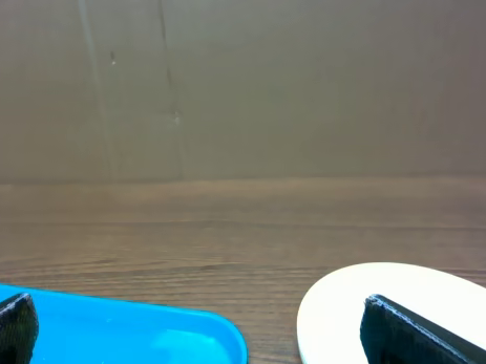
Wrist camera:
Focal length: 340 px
In the approach direction, what's the distance between the fingertips and the blue plate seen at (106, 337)?
Estimated 6.6 inches.
Is the blue plate sitting left or right of the fingertips?
Left, as far as I can tell.
